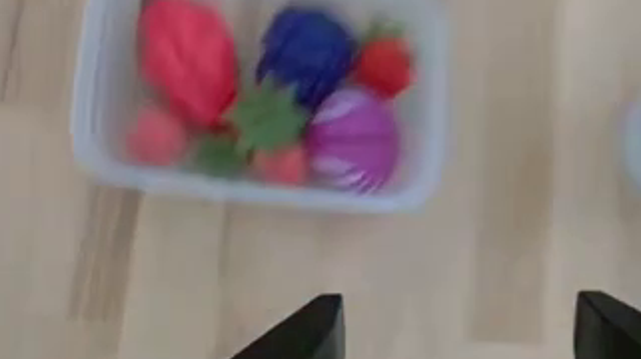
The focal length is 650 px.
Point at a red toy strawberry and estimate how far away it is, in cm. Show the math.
Pixel: (386, 64)
Edge pixels: (372, 92), (400, 35)
Size in pixels = √((400 − 372)² + (92 − 35)²) = 64 px
Physical size ≈ 3.4 cm
Depth = focal length × physical size ÷ size in pixels = 650 × 3.4 ÷ 64 = 34.5 cm
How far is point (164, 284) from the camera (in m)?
0.33
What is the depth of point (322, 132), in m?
0.32
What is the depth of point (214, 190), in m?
0.29
